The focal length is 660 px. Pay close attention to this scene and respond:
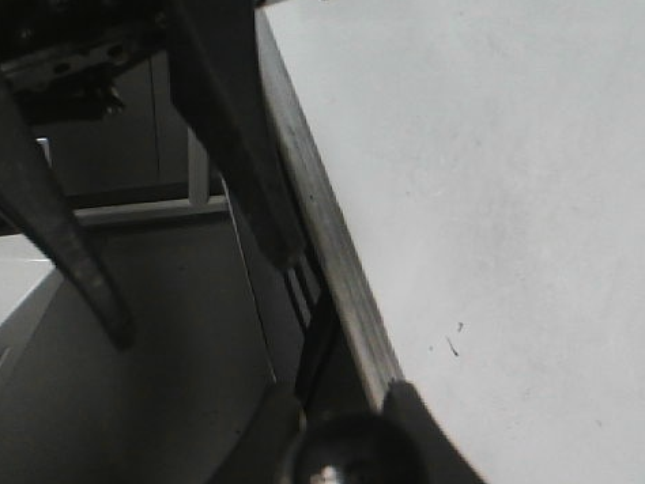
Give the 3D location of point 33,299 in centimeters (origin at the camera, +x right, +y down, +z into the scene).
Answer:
(-18.4, 3.7, 43.3)

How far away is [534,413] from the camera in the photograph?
272mm

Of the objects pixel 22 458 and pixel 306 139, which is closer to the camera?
pixel 306 139

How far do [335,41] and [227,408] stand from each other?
0.854 m

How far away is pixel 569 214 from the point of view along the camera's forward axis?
29.3 cm

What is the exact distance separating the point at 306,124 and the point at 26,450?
3.077ft

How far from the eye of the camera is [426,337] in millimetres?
310

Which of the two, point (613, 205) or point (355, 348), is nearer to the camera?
point (613, 205)

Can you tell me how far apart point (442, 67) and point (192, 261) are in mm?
1032

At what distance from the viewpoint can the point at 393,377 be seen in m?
0.310

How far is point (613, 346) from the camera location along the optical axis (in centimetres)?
26.4

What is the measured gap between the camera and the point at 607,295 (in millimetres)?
272

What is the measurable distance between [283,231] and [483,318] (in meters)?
0.157

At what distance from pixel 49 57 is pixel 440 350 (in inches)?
7.94

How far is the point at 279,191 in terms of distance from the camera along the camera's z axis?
0.563 ft

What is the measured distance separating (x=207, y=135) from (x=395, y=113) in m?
0.204

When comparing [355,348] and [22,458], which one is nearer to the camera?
[355,348]

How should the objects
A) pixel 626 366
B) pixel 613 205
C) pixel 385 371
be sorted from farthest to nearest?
pixel 385 371
pixel 613 205
pixel 626 366

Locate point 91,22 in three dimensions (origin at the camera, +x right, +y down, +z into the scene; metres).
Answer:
(-0.061, -0.058, 0.181)

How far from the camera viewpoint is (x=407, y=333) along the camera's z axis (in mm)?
316

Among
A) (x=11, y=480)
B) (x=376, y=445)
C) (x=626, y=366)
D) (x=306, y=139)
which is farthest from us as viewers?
(x=11, y=480)

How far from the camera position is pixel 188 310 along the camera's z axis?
1271 millimetres

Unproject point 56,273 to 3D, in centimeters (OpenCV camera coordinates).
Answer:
(-17.2, 2.1, 44.0)
